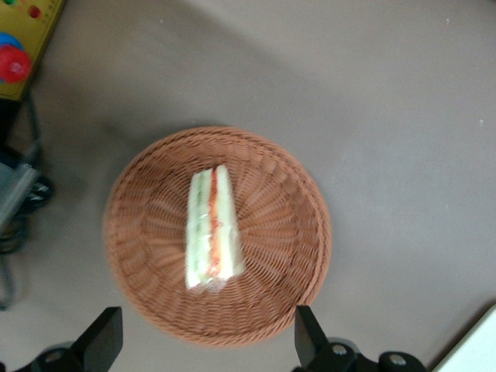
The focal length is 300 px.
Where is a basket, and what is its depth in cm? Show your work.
Position in the image: (298, 233)
Opposite edges: (143, 313), (293, 157)
Size in the image = √((293 − 143)² + (313 − 157)²) = 216 px
Physical size ≈ 29.3 cm
Depth = focal length × physical size / size in the image = 300 × 29.3 / 216 = 40.7 cm
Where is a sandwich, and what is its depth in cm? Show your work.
Position in the image: (211, 231)
Opposite edges: (215, 168), (215, 289)
Size in the image = 289 − 168 = 121 px
Physical size ≈ 14.9 cm
Depth = focal length × physical size / size in the image = 300 × 14.9 / 121 = 36.9 cm
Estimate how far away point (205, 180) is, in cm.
38.5
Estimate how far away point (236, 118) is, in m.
0.41
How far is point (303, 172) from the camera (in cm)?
36.9
